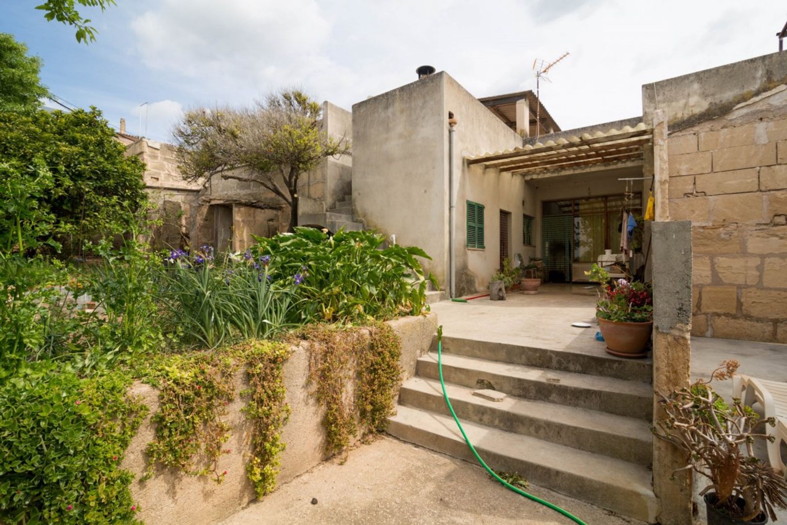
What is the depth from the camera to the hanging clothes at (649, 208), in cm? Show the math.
Edge pixels: (650, 192), (649, 220)
Physical span parallel to the image plane ≈ 41.6 cm
Span in the image = √((650 − 649)² + (220 − 192)²) = 28 px
Focal length ≈ 370 px
Distance from the camera = focal length × physical span / span in the image = 370 × 41.6 / 28 = 549.7 cm
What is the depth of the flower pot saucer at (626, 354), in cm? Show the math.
Edge pixels: (605, 351), (647, 355)
Physical span parallel to the image plane ≈ 34.7 cm
Span in the image = √((647 − 605)² + (355 − 351)²) = 42 px
Distance from the camera = focal length × physical span / span in the image = 370 × 34.7 / 42 = 305.7 cm
